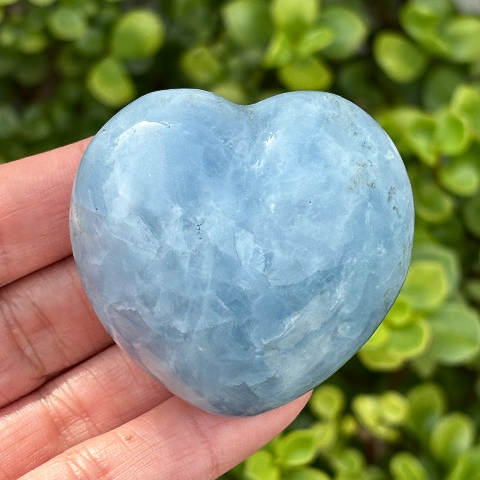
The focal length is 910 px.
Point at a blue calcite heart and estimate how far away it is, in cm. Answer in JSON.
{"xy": [241, 240], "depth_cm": 16.2}
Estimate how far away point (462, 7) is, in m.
0.22
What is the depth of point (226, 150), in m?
0.17
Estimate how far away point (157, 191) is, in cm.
16.2
